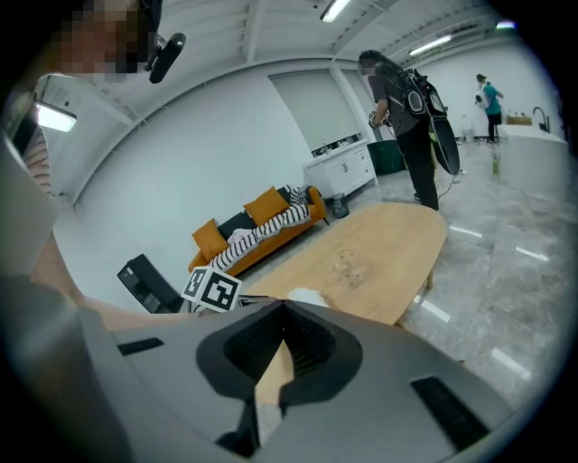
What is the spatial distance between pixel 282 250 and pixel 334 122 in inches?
103.35

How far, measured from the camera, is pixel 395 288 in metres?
0.289

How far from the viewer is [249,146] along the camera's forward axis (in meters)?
1.715

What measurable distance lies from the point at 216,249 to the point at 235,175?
1.030 m

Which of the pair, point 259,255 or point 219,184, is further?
point 219,184

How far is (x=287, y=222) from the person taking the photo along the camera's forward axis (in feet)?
4.812

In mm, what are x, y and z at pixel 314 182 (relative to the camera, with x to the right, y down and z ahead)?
(448, -798, 2012)

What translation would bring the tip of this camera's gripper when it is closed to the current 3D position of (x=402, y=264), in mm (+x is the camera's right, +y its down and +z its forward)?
(356, 39, 224)

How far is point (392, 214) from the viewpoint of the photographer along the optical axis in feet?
1.769

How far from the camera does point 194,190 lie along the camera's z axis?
5.340 feet

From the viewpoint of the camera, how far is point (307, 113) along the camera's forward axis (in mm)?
1956

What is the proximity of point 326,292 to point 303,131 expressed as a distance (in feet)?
8.348

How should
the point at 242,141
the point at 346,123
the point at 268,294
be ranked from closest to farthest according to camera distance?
the point at 268,294, the point at 242,141, the point at 346,123

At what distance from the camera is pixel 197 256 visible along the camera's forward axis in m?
1.518

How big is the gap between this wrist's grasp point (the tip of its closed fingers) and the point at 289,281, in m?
0.447

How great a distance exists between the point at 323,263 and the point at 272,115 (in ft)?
7.473

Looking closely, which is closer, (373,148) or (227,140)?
(227,140)

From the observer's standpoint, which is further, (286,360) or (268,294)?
(268,294)

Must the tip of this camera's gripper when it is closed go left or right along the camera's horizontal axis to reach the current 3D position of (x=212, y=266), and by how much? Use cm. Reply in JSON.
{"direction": "left", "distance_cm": 81.7}

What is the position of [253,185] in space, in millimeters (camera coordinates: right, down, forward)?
(-468, -690, 1876)

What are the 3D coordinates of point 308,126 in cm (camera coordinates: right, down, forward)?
(39.8, -189.5, 202.2)

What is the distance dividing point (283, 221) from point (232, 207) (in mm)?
848

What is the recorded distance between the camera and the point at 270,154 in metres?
1.838

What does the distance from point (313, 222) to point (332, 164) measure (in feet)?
2.884

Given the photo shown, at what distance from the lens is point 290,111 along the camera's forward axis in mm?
1862

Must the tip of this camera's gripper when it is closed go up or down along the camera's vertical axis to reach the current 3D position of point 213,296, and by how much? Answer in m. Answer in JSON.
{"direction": "down", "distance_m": 0.047}

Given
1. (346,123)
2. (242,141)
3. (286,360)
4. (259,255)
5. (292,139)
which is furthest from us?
(346,123)
